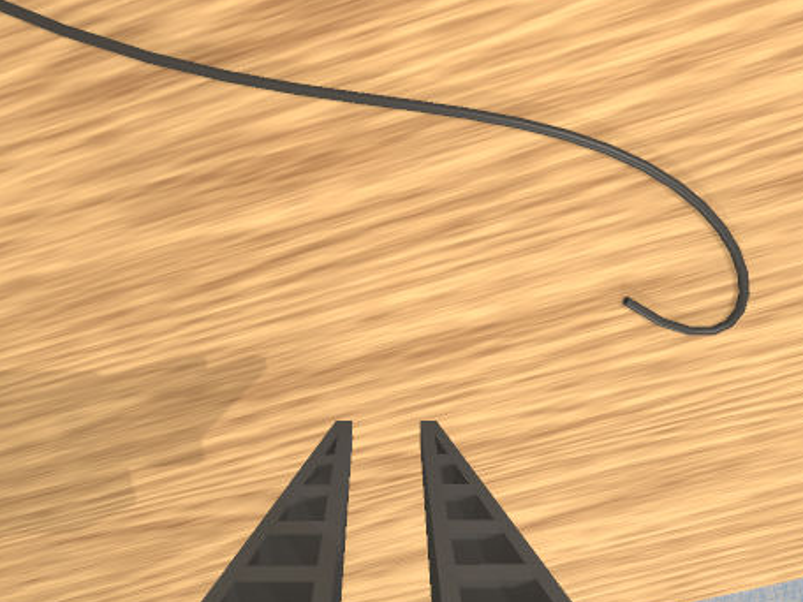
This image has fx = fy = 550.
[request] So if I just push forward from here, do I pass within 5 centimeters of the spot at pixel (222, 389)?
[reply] No
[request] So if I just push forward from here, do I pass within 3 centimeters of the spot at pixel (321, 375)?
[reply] No
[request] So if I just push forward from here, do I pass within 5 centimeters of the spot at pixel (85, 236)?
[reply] No
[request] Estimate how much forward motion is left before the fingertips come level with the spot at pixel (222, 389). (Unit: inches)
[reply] 3.3 inches
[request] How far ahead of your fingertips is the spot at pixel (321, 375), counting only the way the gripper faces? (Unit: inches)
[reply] 3.3 inches
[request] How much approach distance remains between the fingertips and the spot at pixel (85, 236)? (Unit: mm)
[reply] 82 millimeters
